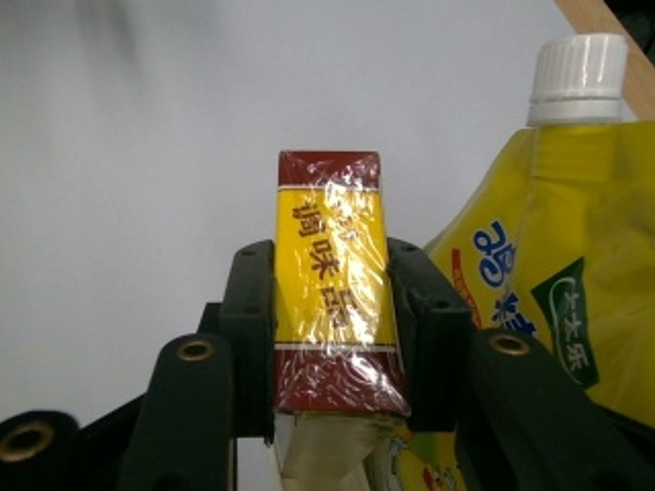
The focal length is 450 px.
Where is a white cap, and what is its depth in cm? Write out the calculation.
Position in the image: (580, 60)
Edges: (578, 35), (578, 123)
Span in pixels = 123 - 35 = 88 px
Real span ≈ 2.1 cm
Depth = focal length · real span / span in pixels = 450 · 2.1 / 88 = 10.7 cm
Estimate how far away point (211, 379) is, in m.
0.064
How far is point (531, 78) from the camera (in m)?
0.370
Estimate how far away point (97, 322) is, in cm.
27.2
